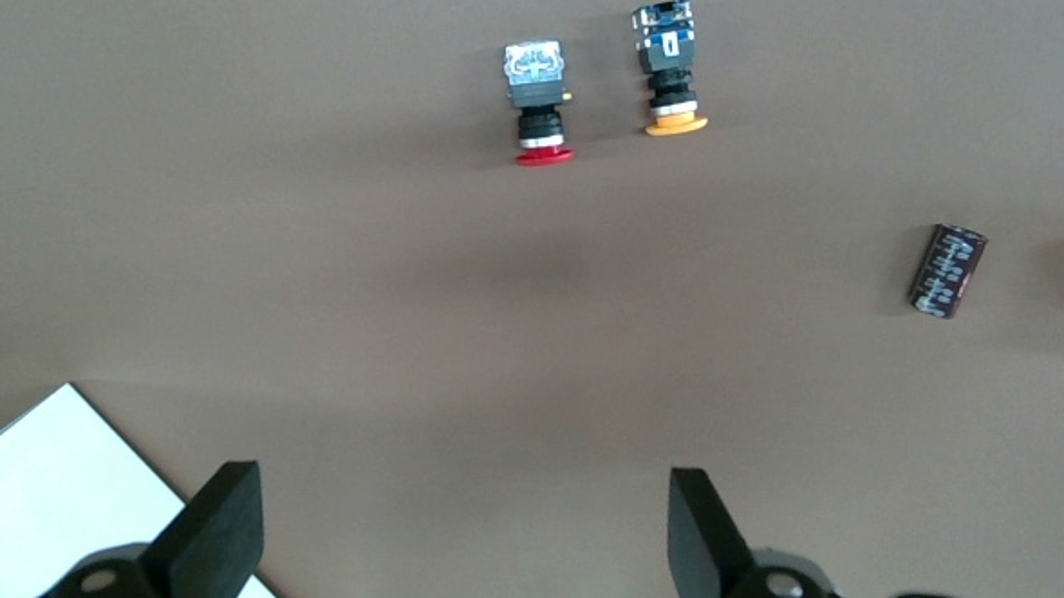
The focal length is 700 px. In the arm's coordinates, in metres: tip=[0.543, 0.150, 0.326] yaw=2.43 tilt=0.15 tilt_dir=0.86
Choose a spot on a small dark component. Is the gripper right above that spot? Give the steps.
Small dark component: pixel (956, 246)
Where the gripper would land: (496, 191)
Offset right in the image ≈ 0.316 m
Offset up in the image ≈ -0.037 m
Image right, in the arm's axes = (cos(yaw), sin(yaw)) = (cos(2.43), sin(2.43)) = (-0.757, 0.653)
Image up, in the arm's axes = (-sin(yaw), cos(yaw)) = (-0.653, -0.757)
Move = offset right * image right + offset up * image up = 0.316 * (-0.757, 0.653) + (-0.037) * (-0.653, -0.757) = (-0.215, 0.234) m
Goal = tip + move = (0.543, 0.150) + (-0.215, 0.234) = (0.328, 0.384) m
Distance to move = sqrt((-0.215)^2 + 0.234^2) = 0.318 m
Lined up (within 0.02 m)? 0.318 >= 0.02, so no
